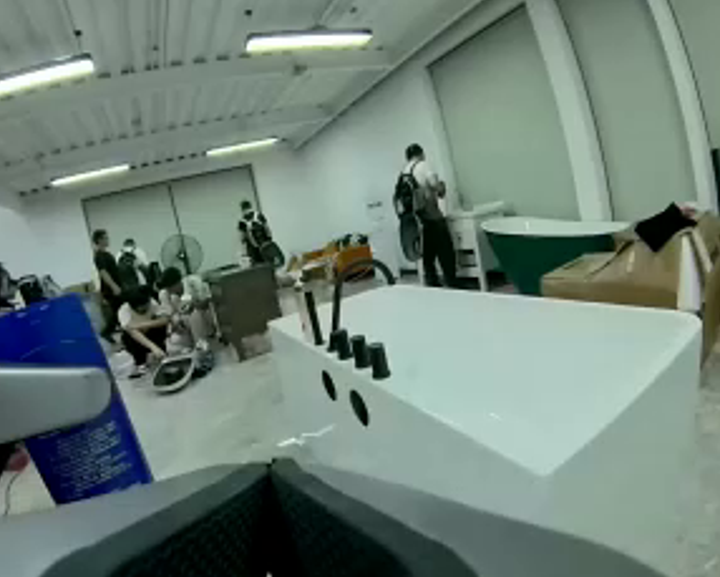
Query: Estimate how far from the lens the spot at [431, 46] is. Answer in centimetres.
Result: 396.9
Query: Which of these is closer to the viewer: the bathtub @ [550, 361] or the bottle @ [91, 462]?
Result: bottle
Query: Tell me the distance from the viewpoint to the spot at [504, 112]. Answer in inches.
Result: 142.6
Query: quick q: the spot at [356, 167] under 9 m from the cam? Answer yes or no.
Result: yes
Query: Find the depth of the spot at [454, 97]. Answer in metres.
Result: 4.074
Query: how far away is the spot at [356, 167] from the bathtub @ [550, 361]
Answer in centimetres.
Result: 546.8
